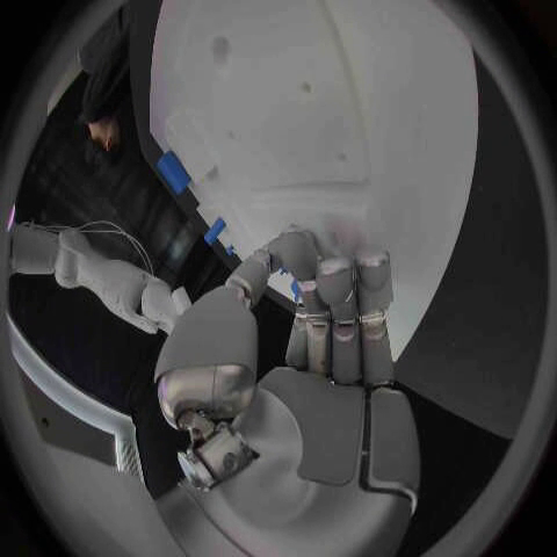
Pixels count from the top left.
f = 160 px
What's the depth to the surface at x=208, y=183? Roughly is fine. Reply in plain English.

From where the picture was taken, the surface at x=208, y=183 is about 203mm away.

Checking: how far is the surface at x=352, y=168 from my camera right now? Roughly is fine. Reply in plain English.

From the lens, the surface at x=352, y=168 is about 67mm away.

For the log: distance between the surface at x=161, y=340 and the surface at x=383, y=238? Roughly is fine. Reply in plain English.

The surface at x=383, y=238 lies at a distance from the surface at x=161, y=340 of about 1616mm.

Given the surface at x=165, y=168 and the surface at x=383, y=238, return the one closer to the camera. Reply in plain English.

Between the surface at x=383, y=238 and the surface at x=165, y=168, the nearer to the camera turns out to be the surface at x=383, y=238.

